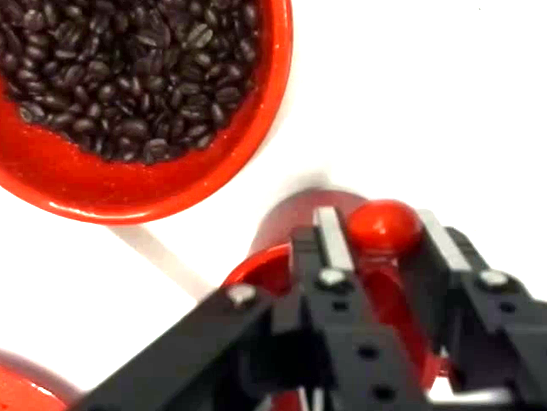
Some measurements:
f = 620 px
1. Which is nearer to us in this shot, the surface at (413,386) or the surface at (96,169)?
the surface at (413,386)
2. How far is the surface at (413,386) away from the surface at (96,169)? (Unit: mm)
231 millimeters
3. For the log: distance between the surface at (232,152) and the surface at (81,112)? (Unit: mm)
88 millimeters
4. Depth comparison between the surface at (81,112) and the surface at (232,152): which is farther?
the surface at (81,112)
